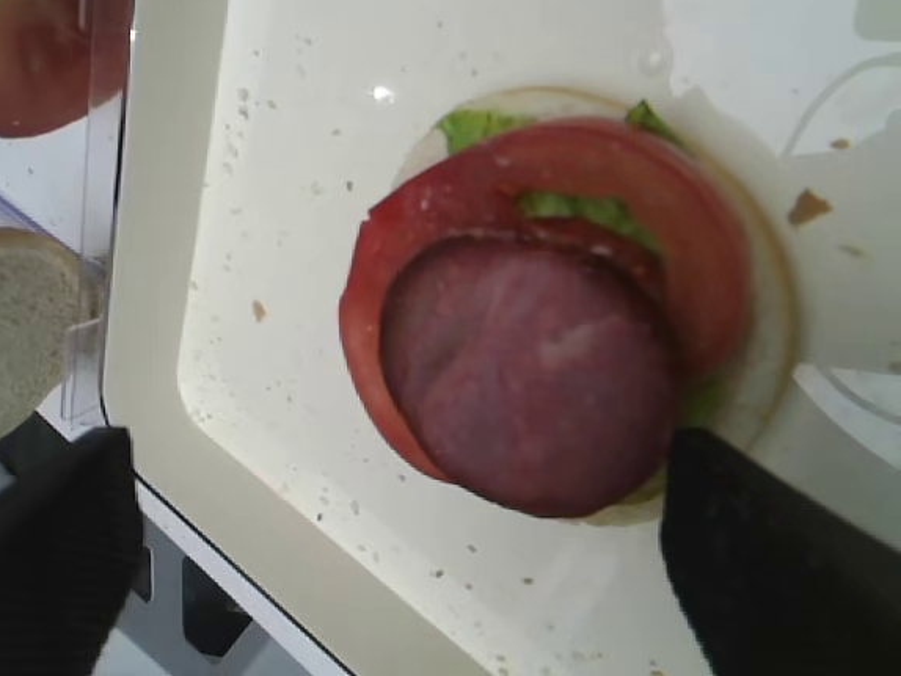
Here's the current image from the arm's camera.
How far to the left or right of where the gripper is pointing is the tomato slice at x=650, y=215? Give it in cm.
right by 4.3
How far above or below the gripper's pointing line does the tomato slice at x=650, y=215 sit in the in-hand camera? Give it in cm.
up by 3.6
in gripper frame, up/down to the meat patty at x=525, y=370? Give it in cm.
up by 0.6
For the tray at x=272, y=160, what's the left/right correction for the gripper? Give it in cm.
left by 3.6
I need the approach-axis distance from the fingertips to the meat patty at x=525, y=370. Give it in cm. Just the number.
2.6
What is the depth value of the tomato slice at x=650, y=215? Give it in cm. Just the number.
13.1
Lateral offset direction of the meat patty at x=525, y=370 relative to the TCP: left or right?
right
